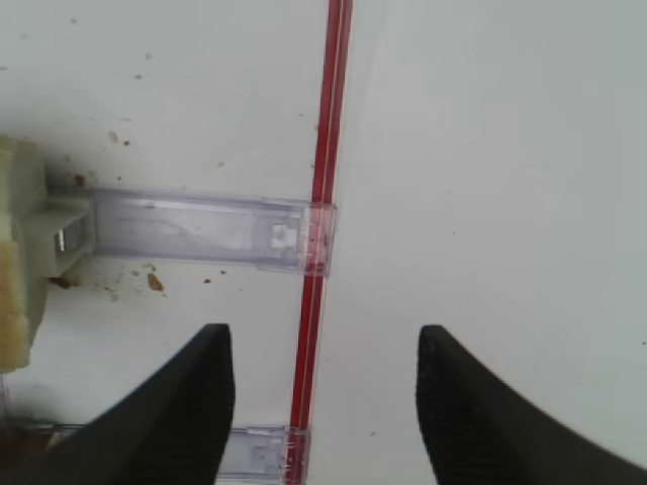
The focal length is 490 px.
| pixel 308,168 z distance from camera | 0.240 m |
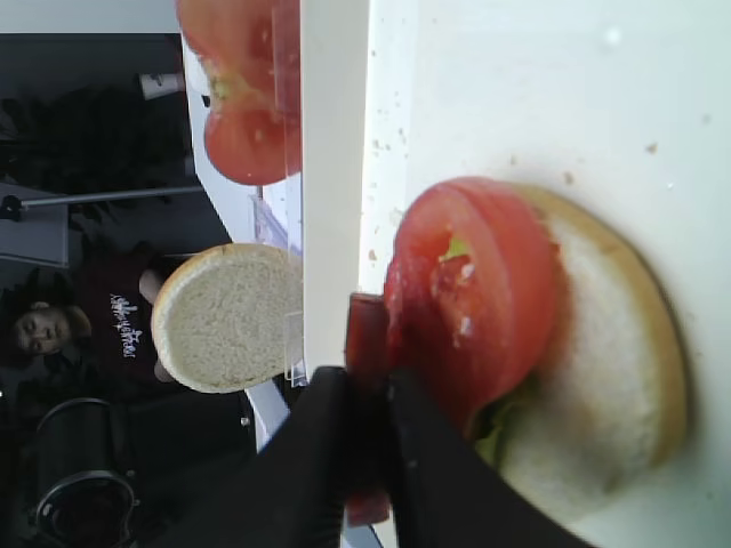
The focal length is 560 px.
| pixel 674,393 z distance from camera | 0.100 m |
